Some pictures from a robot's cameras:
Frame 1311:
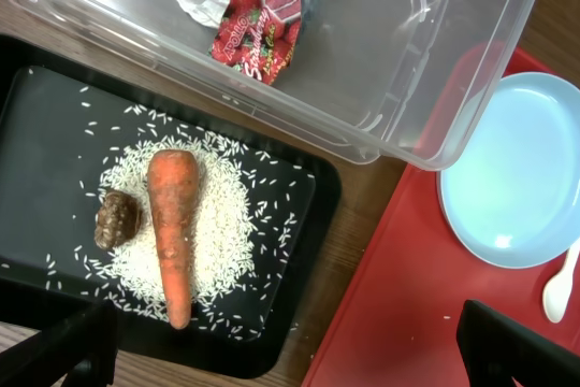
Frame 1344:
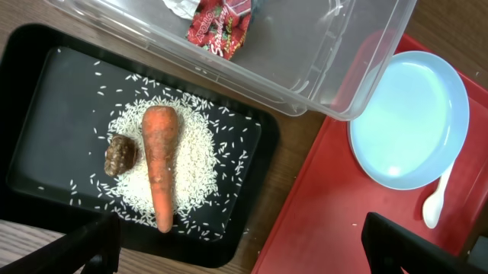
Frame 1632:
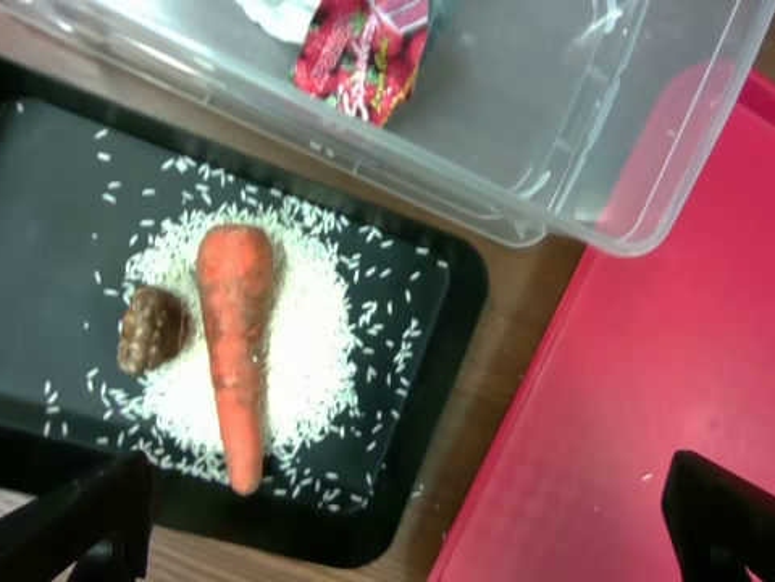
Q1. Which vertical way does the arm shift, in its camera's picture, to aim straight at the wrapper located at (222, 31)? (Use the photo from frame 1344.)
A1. up

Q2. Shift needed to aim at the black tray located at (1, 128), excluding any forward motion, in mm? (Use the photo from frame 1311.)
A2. left: 215 millimeters, up: 4 millimeters

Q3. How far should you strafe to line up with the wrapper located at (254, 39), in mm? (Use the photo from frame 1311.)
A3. left: 28 millimeters

